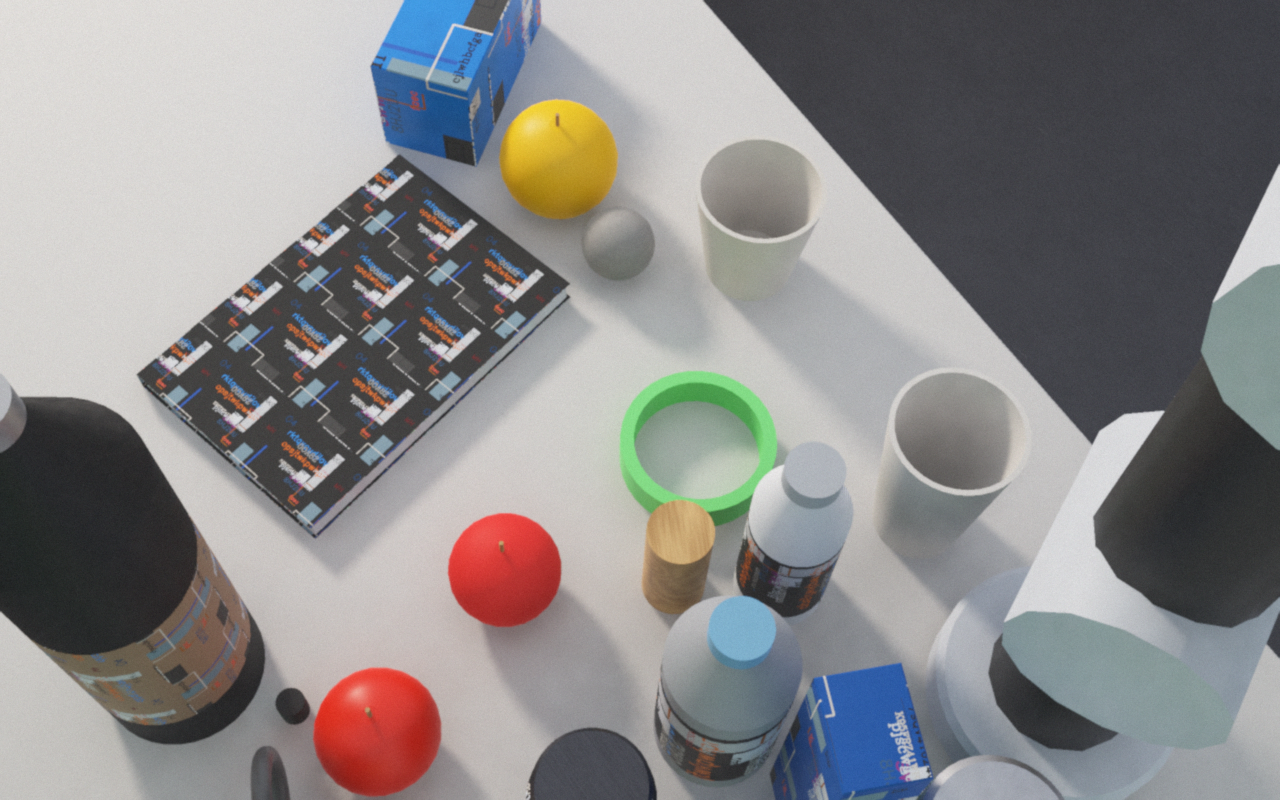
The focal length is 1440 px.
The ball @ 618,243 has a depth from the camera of 880 millimeters.
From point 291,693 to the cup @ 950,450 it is 389 millimeters.
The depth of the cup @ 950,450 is 820 millimeters.
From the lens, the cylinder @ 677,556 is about 747 millimeters away.
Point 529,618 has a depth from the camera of 782 millimeters.
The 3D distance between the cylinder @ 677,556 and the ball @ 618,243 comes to 224 millimeters.
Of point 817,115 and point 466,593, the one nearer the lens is point 466,593.
